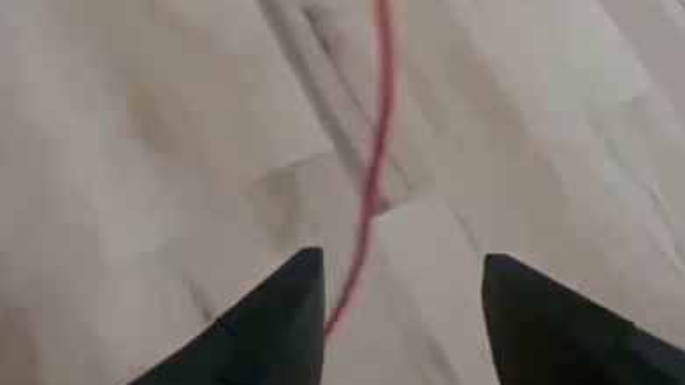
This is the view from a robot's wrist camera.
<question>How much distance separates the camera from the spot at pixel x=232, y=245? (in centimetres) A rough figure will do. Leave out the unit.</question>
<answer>20</answer>
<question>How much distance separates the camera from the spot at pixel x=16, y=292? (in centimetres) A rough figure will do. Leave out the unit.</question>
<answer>18</answer>
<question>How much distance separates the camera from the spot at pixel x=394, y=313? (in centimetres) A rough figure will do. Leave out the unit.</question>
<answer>21</answer>
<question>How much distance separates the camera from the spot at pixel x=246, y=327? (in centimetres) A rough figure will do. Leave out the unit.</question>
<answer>7</answer>
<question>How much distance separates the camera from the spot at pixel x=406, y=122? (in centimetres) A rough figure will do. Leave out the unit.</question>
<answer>24</answer>
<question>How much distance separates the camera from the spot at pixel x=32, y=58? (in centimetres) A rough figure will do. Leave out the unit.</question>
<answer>20</answer>
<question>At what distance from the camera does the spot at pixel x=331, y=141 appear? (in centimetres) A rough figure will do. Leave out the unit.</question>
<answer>22</answer>
